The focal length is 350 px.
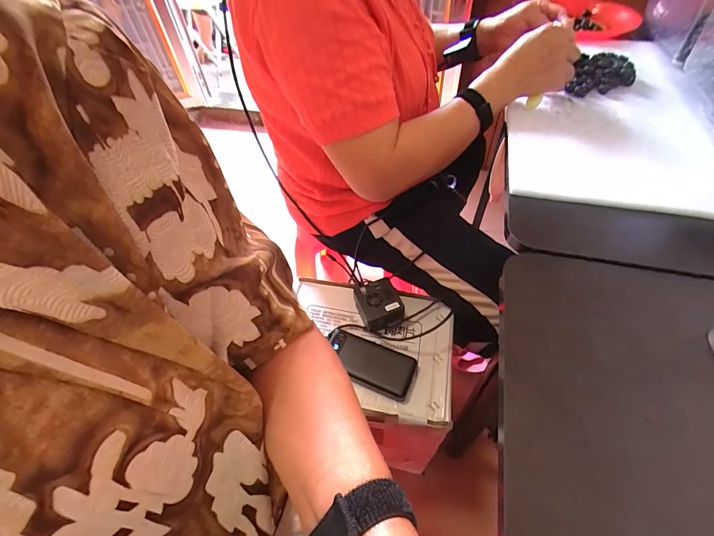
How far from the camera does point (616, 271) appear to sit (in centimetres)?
34.5

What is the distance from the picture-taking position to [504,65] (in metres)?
0.527

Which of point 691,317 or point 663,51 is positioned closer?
point 691,317

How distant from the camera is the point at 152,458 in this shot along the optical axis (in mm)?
186

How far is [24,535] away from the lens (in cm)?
14.7

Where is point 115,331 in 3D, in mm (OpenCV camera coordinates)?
(-114, 30, 163)

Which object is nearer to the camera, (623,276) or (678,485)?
(678,485)

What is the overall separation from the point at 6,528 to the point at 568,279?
40.7 cm

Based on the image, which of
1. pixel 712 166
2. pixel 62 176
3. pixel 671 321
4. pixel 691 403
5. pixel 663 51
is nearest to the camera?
pixel 62 176

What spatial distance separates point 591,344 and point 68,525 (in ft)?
1.206

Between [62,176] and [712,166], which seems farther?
[712,166]

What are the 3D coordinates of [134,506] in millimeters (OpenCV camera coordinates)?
(-116, 125, 181)

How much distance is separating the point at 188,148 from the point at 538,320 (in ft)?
0.995

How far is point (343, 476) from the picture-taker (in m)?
0.197

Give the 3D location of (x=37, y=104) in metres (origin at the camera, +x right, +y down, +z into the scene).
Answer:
(-0.121, -0.062, 0.131)

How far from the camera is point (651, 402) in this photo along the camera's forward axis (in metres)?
0.267

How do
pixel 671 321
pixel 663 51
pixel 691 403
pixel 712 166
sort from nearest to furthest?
pixel 691 403 < pixel 671 321 < pixel 712 166 < pixel 663 51

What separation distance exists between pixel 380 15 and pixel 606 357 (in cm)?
45.0

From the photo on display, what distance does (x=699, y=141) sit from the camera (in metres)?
0.462

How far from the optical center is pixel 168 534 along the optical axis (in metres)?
0.212

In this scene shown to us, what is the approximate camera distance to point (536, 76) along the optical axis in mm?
539

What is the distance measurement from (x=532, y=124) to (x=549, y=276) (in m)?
0.316

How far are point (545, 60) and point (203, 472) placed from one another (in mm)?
656
